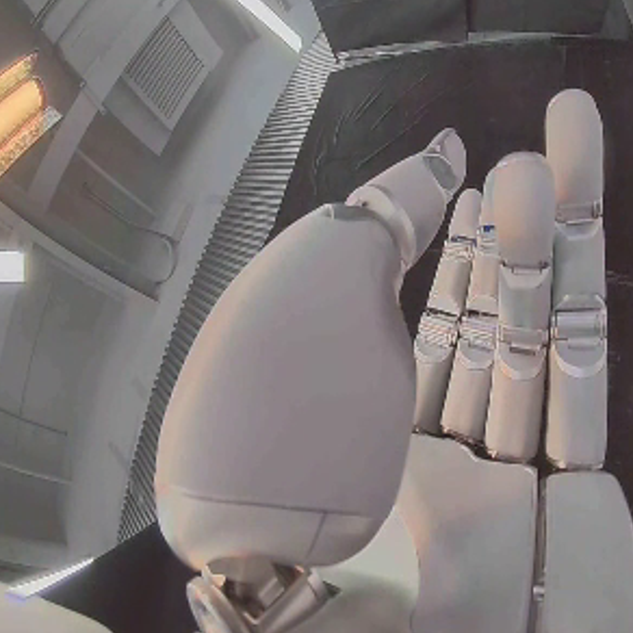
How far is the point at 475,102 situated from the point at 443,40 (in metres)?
0.377

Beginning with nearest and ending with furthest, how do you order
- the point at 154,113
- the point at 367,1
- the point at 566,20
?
the point at 566,20 → the point at 367,1 → the point at 154,113

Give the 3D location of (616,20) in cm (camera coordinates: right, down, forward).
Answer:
(105.6, -84.8, 44.5)

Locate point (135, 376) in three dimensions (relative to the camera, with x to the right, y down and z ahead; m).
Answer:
(-0.914, 0.258, 1.369)

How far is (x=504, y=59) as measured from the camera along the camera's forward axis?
2.437ft

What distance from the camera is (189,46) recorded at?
137.6 cm

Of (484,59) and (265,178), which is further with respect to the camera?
(265,178)

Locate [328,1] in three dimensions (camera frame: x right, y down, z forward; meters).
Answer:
(-0.004, -1.084, 0.980)

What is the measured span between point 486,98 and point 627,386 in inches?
32.57

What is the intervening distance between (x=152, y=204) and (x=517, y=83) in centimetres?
173.0

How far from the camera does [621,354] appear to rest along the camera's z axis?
0.436 m

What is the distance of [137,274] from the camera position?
54.97 inches

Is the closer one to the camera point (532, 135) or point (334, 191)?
point (532, 135)

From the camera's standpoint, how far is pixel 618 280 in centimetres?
46.1

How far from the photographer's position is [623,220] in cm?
46.5

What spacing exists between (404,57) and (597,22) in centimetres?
82.1

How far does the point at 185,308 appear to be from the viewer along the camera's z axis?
4.200ft

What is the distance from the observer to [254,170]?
1284 mm

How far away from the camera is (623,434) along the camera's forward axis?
0.402 metres

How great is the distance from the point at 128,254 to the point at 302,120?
40.51 inches

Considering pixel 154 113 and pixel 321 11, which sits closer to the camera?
pixel 321 11

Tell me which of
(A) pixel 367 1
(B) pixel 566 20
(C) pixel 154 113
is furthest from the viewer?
(C) pixel 154 113

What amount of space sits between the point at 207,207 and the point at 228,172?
0.643 feet
